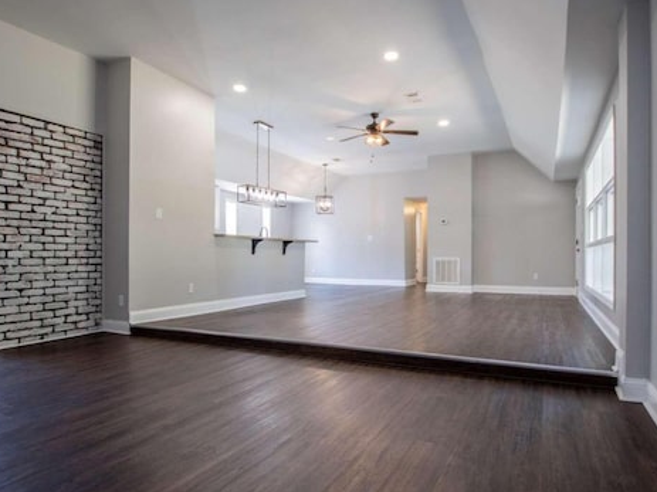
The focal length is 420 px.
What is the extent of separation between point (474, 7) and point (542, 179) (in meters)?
5.88

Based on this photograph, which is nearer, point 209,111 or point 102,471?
point 102,471

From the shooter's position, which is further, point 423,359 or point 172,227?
point 172,227

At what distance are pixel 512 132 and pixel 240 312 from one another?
16.9 ft

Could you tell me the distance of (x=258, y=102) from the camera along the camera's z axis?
6.08 metres

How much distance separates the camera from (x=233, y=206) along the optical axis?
9824 mm

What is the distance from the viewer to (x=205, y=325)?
472cm

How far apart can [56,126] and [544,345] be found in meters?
5.23

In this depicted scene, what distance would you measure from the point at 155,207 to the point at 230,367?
2563 mm

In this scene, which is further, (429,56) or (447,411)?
(429,56)

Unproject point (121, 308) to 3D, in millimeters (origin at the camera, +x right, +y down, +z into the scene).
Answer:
(-2294, 701, 4816)

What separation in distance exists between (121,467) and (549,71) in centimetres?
415

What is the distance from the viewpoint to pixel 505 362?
2915 mm

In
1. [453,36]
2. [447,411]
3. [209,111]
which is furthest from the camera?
[209,111]

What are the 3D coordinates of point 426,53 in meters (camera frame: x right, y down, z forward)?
(1.05, -2.04, 4.40)

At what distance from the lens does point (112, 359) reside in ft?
11.8

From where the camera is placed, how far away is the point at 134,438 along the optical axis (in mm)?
2033

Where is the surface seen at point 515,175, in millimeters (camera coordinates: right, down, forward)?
(3899, -1469, 8446)

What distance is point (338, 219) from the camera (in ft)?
36.3

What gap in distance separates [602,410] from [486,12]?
301 centimetres

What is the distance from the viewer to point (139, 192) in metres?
4.88

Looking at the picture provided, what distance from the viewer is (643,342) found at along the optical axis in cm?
231

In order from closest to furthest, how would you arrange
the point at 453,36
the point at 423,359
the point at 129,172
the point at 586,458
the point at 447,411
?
the point at 586,458 → the point at 447,411 → the point at 423,359 → the point at 453,36 → the point at 129,172
